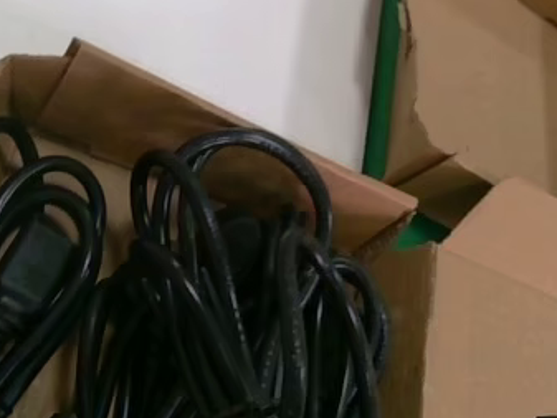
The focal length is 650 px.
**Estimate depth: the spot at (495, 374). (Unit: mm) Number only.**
311

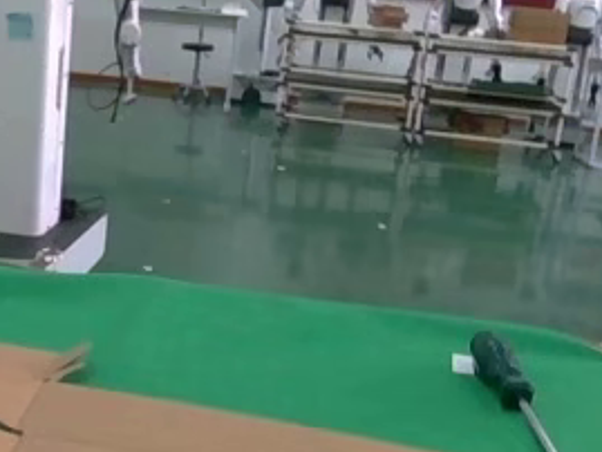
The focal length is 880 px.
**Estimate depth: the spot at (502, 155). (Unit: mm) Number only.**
6087

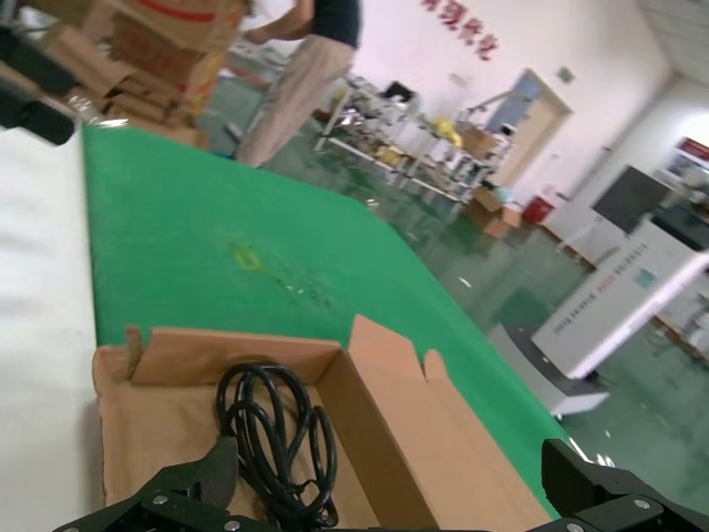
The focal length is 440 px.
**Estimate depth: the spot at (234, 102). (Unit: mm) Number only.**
3965

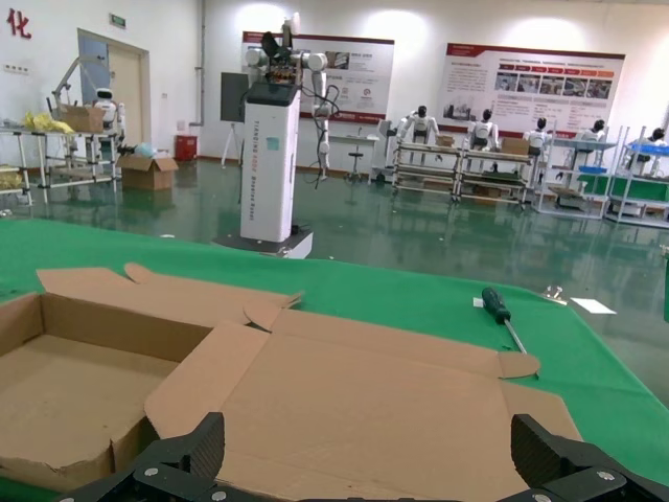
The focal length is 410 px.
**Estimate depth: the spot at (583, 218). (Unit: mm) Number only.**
5566

